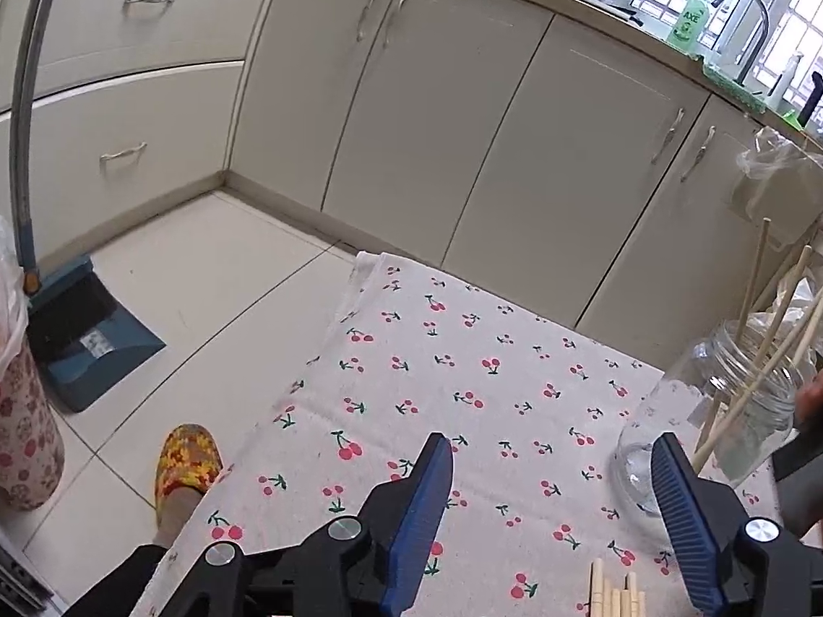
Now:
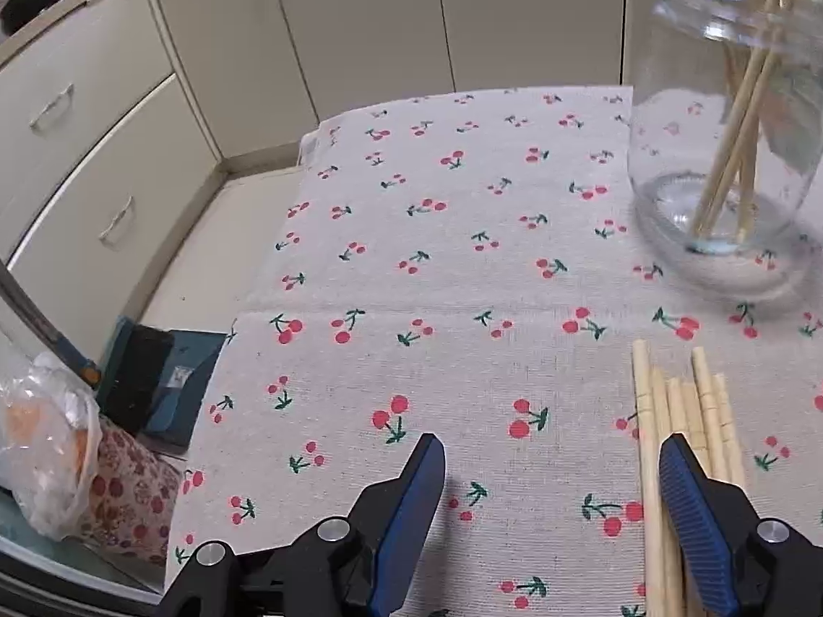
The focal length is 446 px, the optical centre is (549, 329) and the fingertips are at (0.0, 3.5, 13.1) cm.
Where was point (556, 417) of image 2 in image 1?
[542, 591]
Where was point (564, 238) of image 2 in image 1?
[561, 469]
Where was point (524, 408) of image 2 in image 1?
[522, 580]
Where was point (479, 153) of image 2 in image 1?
[511, 370]
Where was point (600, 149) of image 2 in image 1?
[595, 405]
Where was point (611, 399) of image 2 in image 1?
[577, 589]
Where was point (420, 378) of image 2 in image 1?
[453, 535]
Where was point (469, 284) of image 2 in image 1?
[494, 478]
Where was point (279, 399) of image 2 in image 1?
[333, 504]
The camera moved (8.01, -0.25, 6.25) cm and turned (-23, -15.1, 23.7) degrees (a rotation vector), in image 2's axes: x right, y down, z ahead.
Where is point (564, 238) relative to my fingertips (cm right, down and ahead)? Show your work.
In image 1: (561, 469)
Lens distortion: small
With the camera's turn undone = (561, 469) rotated by (23, 15.1, -23.7) degrees = (698, 250)
Parallax in x = 698 - 564 = 134 px
Pixels from centre = 698 - 549 = 149 px
Depth = (focal length * move right - pixels from centre * move ahead) / parallax = (446 * 8.01 - 149 * 6.25) / 134 = (3572.46 - 931.25) / 134 = 2641.21 / 134 = 19.7 cm
Right of the camera = (x - centre x) * depth / focal length = (564 - 549) * 19.7 / 446 = 0.7 cm
Down from the camera = (y - centre y) * depth / focal length = (238 - 329) * 19.7 / 446 = -4.0 cm
Offset = (right, down, depth) - fingertips = (0.7, -4.0, 19.7) - (0.0, 3.5, 13.1) = (0.7, -7.5, 6.6) cm
Between the fingers? no
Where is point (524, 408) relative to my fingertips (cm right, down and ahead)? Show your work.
In image 1: (522, 580)
Lens distortion: noticeable, but triangulation still works here
With the camera's turn undone = (522, 580) rotated by (23, 15.1, -23.7) degrees = (696, 356)
Parallax in x = 696 - 524 = 172 px
Pixels from centre = 696 - 549 = 147 px
Depth = (focal length * move right - pixels from centre * move ahead) / parallax = (446 * 8.01 - 147 * 6.25) / 172 = (3572.46 - 918.75) / 172 = 2653.71 / 172 = 15.4 cm
Right of the camera = (x - centre x) * depth / focal length = (524 - 549) * 15.4 / 446 = -0.9 cm
Down from the camera = (y - centre y) * depth / focal length = (408 - 329) * 15.4 / 446 = 2.7 cm
Offset = (right, down, depth) - fingertips = (-0.9, 2.7, 15.4) - (0.0, 3.5, 13.1) = (-0.9, -0.8, 2.3) cm
Between the fingers? no
